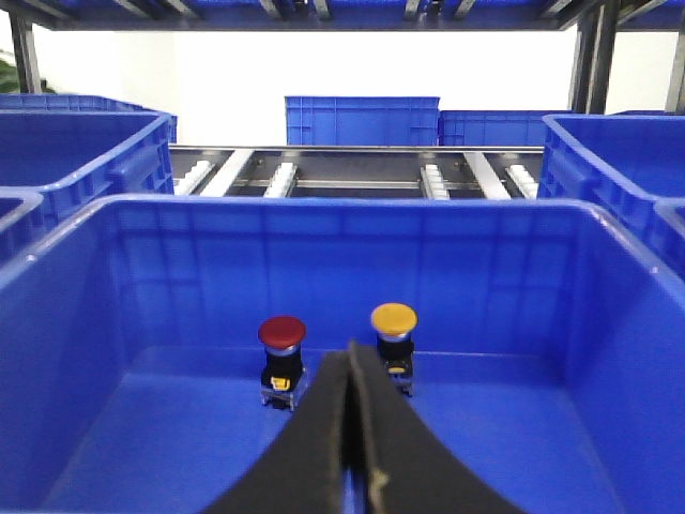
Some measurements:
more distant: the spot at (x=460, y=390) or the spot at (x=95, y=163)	the spot at (x=95, y=163)
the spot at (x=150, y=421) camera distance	44.1 centimeters
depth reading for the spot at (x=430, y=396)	46.9 centimeters
